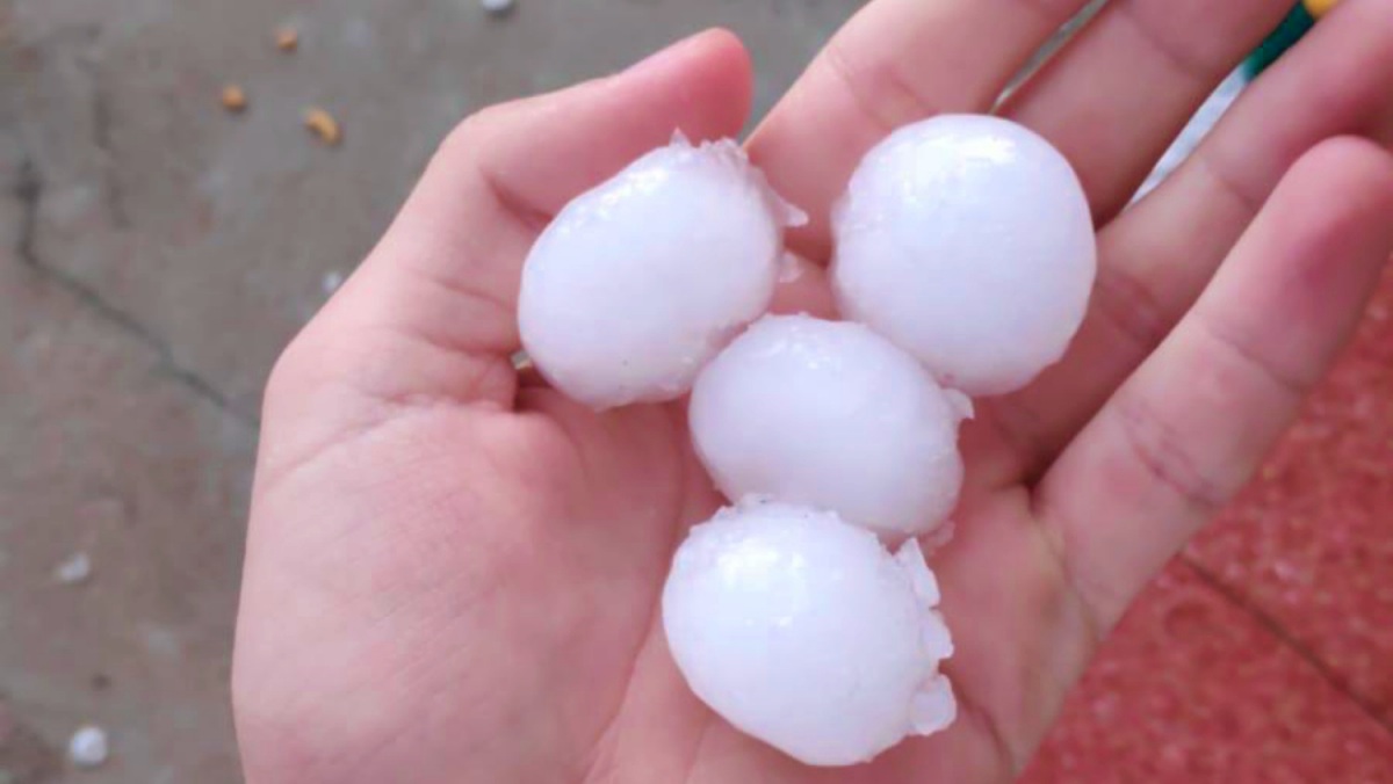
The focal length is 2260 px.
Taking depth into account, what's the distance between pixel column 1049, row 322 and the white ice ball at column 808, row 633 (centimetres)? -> 4.6
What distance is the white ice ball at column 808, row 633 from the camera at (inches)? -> 9.6
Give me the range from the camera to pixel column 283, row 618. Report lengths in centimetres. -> 25.2
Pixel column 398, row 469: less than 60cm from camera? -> yes
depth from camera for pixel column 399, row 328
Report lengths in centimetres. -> 26.1
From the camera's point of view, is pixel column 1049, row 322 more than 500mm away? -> no
